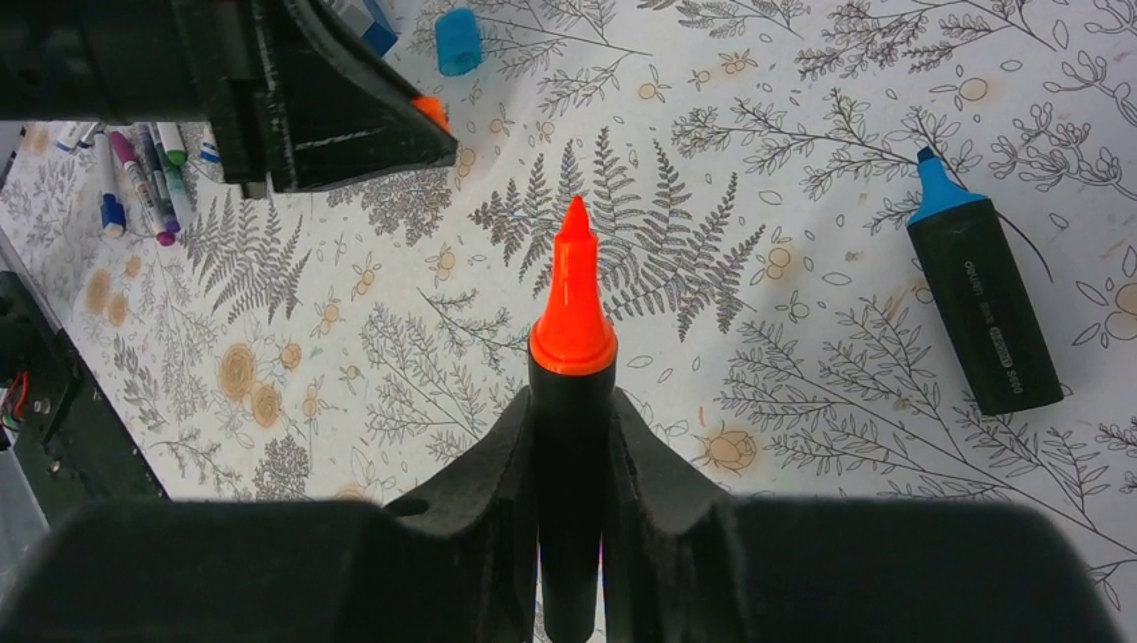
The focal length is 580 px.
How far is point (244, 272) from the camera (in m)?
0.410
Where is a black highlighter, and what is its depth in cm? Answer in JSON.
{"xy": [958, 235], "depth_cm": 20.2}
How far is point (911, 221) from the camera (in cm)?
21.2
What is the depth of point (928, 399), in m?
0.215
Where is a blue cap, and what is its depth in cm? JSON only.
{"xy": [456, 27], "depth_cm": 32.7}
